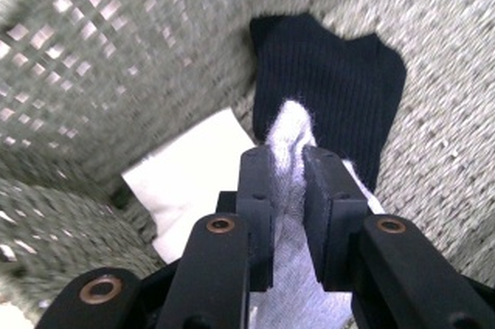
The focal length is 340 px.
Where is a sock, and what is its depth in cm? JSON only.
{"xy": [342, 76], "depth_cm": 19.0}
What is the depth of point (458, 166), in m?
0.22
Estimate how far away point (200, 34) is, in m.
0.21
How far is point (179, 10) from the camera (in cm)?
17.3
